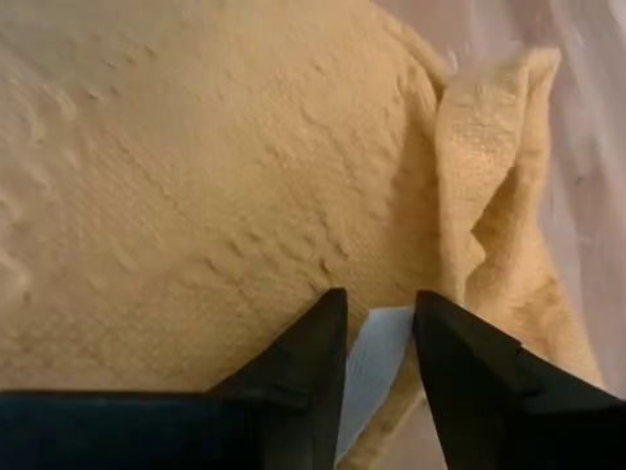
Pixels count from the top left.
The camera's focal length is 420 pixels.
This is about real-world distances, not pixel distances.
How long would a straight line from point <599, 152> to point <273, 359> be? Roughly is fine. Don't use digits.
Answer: One hundred seventy-five millimetres.
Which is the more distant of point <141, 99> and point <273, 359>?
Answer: Point <141, 99>.
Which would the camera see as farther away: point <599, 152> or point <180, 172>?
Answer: Point <599, 152>.
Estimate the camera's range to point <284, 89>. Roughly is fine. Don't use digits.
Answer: One hundred fifty-two millimetres.
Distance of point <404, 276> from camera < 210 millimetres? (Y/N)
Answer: Y.
